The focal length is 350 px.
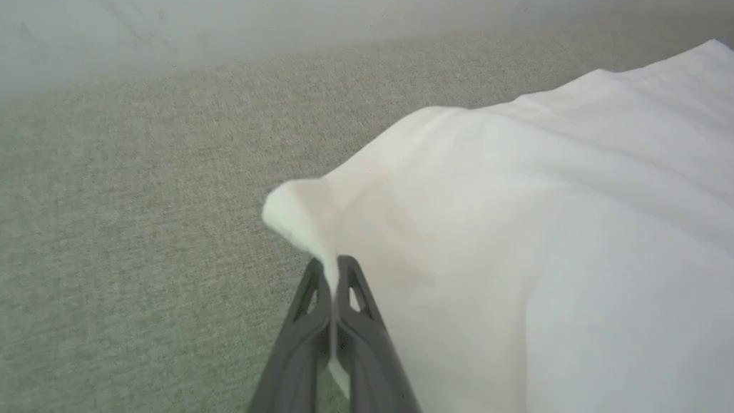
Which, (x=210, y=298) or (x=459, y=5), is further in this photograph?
(x=459, y=5)

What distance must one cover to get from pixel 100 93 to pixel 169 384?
0.486ft

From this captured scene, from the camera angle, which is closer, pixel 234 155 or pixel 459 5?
pixel 234 155

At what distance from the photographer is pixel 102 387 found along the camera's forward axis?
0.335 feet

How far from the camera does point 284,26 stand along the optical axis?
27.6 centimetres

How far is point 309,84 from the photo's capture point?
0.187 m

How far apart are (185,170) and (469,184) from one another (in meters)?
0.129

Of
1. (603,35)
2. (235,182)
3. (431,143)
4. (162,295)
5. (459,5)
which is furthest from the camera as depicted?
(459,5)

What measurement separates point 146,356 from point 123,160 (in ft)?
0.285

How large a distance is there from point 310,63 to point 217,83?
0.171ft

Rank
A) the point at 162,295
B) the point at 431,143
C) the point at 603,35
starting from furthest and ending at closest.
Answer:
the point at 603,35 → the point at 431,143 → the point at 162,295

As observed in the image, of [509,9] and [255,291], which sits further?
[509,9]

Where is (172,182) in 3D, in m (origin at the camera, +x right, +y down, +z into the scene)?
(-0.083, -0.010, 0.145)

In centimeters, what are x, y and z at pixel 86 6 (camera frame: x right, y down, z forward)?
(-18.2, -13.0, 21.2)

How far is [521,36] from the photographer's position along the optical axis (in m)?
0.239

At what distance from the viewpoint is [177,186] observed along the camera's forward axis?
144 mm

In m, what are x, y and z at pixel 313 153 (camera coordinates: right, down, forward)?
(-0.025, -0.024, 0.160)

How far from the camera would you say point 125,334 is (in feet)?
0.365

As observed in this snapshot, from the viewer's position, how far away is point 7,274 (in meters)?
0.116

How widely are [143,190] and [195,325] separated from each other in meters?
0.064

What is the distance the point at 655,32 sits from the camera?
0.268 meters

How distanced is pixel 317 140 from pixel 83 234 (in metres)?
0.103

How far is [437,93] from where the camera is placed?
7.70 inches
